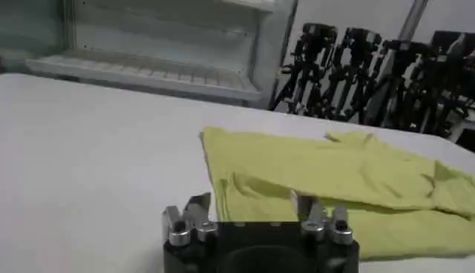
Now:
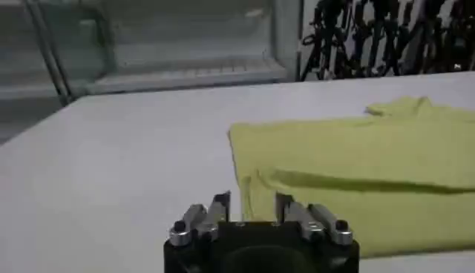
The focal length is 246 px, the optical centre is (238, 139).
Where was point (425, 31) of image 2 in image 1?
[390, 87]
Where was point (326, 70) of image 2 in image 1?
[299, 102]
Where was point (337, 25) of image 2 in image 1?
[316, 62]
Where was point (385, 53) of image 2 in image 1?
[354, 98]
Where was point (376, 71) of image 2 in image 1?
[343, 113]
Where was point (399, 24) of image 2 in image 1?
[369, 75]
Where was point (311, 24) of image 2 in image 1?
[292, 54]
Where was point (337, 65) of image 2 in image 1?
[310, 100]
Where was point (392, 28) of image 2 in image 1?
[363, 77]
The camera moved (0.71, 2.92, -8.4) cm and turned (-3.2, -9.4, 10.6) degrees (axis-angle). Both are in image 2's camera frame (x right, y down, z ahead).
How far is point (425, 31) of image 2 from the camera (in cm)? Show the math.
Match in image 1: (390, 87)
Lens distortion: small
Corrected for the turn = (390, 87) rotated by (3.2, 9.4, -10.6) degrees = (440, 30)
Disparity in x = 440 - 425 = 15 px
Pixels from centre = 440 - 238 = 202 px
Depth = (focal length × move right - pixels from centre × move ahead) / disparity = (246 × 0.71 - 202 × (-8.4)) / 15 = (174.66 - (-1696.8)) / 15 = 1871.46 / 15 = 124.8 cm
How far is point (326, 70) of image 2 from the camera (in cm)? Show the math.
Match in image 1: (299, 102)
Lens distortion: small
Corrected for the turn = (299, 102) rotated by (3.2, 9.4, -10.6) degrees = (335, 70)
Disparity in x = 335 - 326 = 9 px, too small to triangulate
Depth ≈ 121.1 cm
